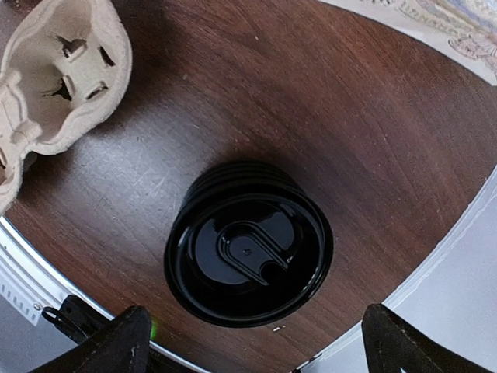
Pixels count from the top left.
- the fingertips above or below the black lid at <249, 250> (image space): below
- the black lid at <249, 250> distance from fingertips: 0.06 meters
